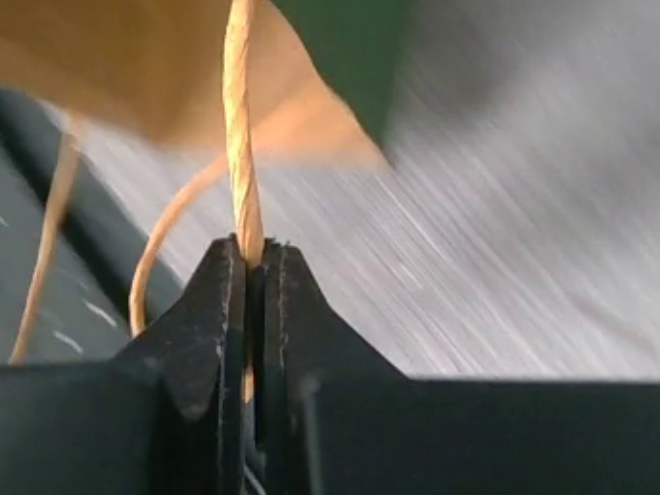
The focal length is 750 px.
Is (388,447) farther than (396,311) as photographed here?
No

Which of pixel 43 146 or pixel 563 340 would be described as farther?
pixel 43 146

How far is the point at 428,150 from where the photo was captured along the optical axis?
1.142ft

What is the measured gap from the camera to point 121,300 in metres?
0.415

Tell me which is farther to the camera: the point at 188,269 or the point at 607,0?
the point at 188,269

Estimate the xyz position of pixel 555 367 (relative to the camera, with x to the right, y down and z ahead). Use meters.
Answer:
(0.098, 0.051, 0.342)

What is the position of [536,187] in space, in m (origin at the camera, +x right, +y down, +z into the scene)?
(0.090, -0.027, 0.335)

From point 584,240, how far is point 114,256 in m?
0.243

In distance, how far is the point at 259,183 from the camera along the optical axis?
0.376 m

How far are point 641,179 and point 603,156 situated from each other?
18 millimetres

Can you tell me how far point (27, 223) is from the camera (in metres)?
0.426

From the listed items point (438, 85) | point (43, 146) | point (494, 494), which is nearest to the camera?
point (494, 494)

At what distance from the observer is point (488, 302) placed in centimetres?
34.8

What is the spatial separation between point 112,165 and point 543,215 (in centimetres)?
22.6

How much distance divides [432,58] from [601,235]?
0.350ft

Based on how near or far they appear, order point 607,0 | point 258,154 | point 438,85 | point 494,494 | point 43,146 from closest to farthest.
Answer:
point 494,494 < point 607,0 < point 438,85 < point 258,154 < point 43,146

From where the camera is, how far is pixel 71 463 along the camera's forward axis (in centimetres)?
3.2

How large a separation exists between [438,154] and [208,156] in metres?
0.118

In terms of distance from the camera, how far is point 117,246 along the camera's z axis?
412mm

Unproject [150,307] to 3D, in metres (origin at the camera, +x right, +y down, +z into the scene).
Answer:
(-0.098, 0.033, 0.409)

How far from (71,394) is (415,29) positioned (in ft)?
1.086

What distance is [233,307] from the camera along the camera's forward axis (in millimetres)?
105

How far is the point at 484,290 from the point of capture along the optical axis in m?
0.348
